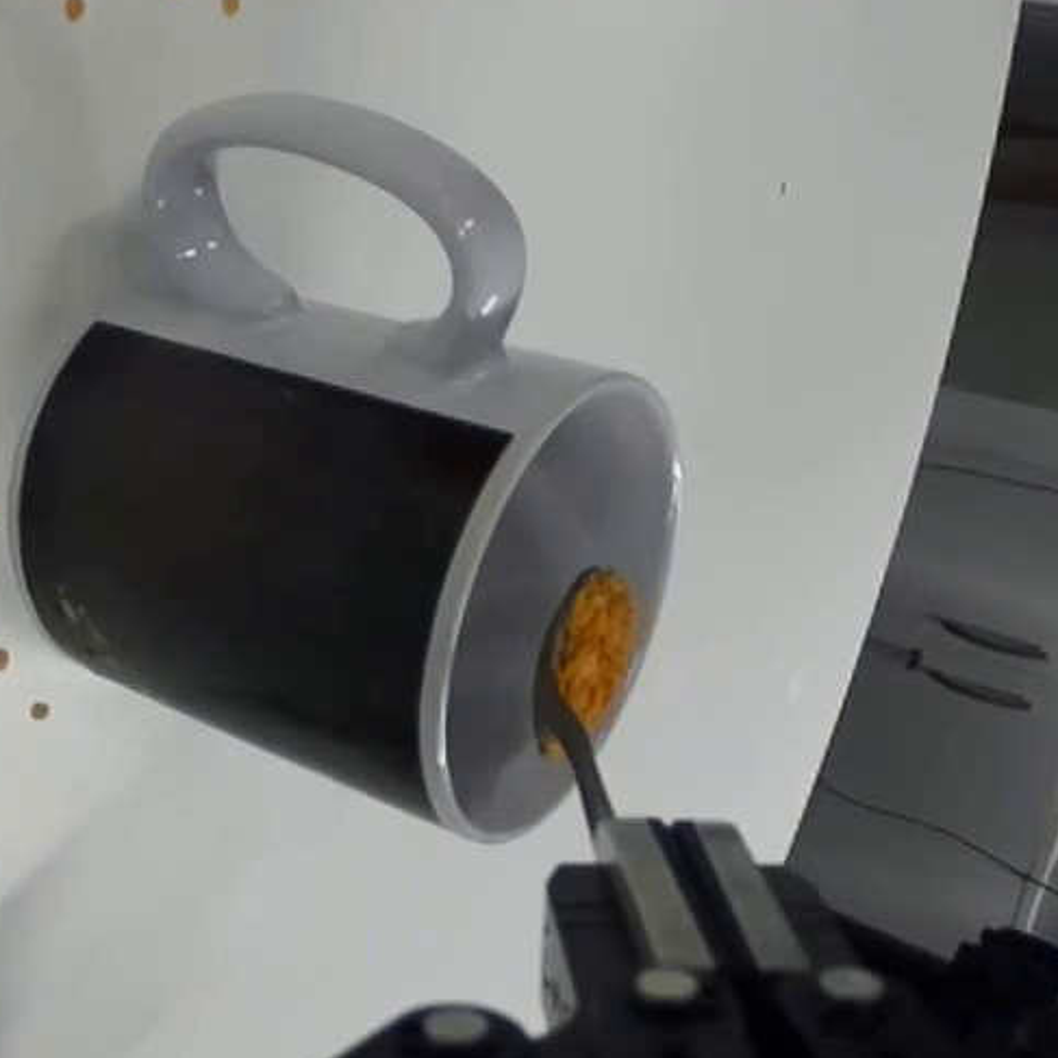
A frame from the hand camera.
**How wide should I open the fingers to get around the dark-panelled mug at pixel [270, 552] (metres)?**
0.122 m

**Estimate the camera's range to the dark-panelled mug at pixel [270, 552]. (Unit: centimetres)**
24.5 cm

